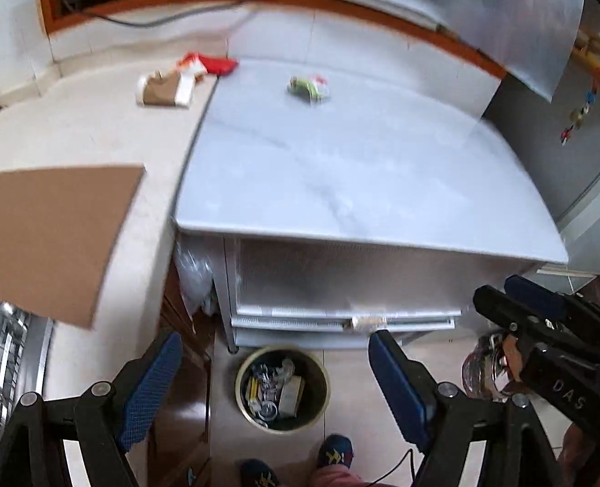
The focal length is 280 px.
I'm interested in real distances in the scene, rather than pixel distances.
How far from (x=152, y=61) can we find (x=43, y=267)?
44.0cm

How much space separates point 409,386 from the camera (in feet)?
0.24

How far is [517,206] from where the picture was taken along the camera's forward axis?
39.4 cm

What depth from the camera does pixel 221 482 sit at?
0.66 m

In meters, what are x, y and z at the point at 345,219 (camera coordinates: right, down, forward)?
(0.046, -0.025, 0.289)

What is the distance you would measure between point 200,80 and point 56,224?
302mm

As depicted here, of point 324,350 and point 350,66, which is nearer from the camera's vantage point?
point 350,66

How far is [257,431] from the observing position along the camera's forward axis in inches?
30.72

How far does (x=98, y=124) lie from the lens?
1.006 ft

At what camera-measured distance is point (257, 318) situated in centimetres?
54.7

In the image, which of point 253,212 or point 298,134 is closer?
point 253,212

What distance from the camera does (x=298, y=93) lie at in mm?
403

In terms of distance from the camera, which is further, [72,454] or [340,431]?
[340,431]

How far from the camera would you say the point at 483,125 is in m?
0.54

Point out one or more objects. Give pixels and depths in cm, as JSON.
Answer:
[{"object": "green wrapper", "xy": [308, 87], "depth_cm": 37.6}, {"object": "white tabletop", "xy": [329, 185], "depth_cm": 30.9}]

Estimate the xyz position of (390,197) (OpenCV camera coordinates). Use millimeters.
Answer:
(107, -55, 320)

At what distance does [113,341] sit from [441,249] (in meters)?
0.34

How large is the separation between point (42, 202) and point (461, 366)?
4.931ft
